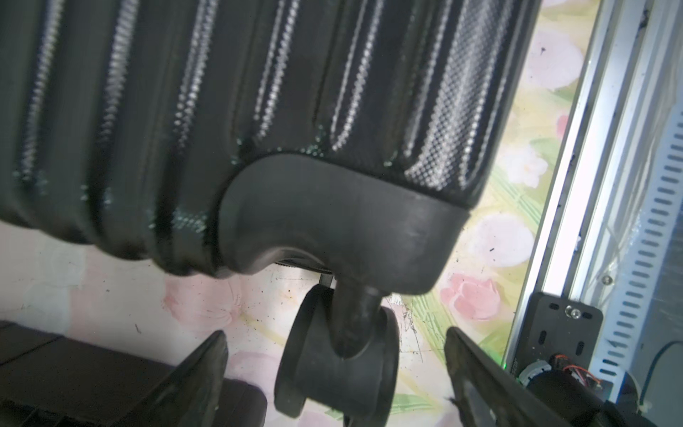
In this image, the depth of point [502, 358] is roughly 281 mm.
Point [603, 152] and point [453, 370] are 324 mm apart.
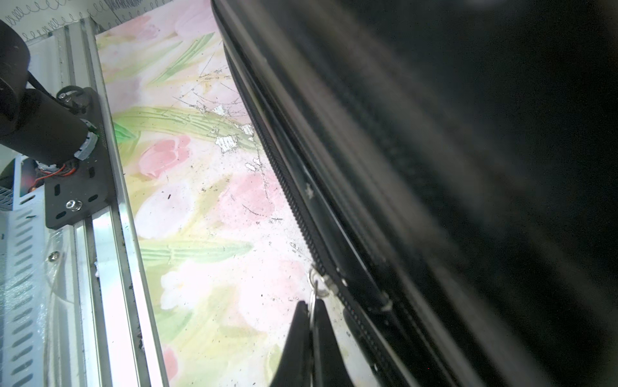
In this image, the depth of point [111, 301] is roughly 207 mm.
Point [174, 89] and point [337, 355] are 369 mm apart.
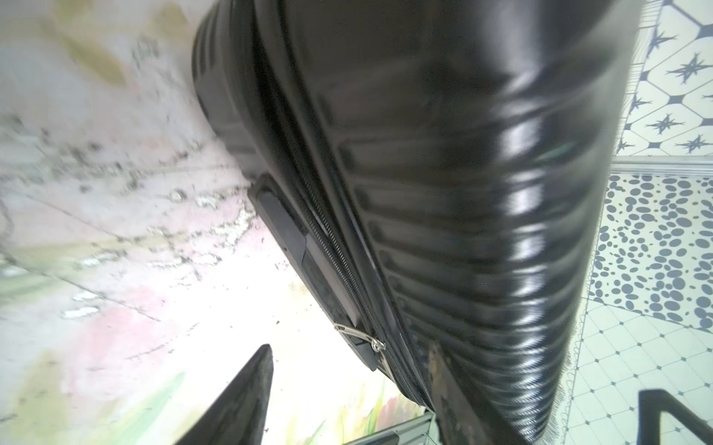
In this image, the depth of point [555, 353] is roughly 125 mm.
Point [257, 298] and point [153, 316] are 78 mm apart.
